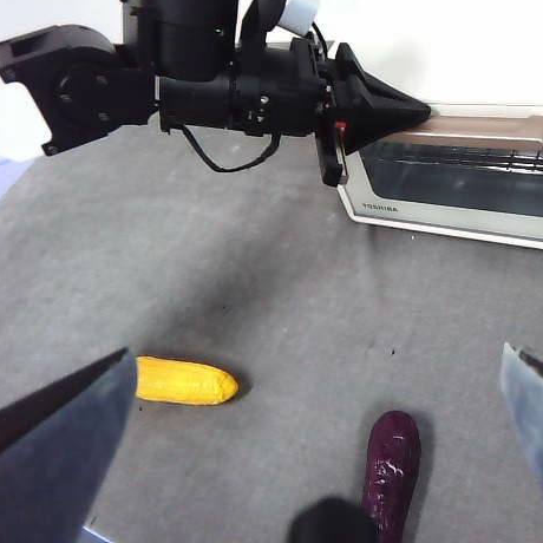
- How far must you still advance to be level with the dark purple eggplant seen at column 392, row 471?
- Looks like 8.4 inches.
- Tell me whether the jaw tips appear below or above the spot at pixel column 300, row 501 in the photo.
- The jaw tips appear above the spot at pixel column 300, row 501 in the photo.
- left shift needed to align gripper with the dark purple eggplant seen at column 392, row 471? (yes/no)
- no
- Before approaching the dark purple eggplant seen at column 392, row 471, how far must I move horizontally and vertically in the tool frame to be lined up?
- It's 2.0 inches right and 9.2 inches down.
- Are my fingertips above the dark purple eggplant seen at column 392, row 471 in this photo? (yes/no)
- Yes.
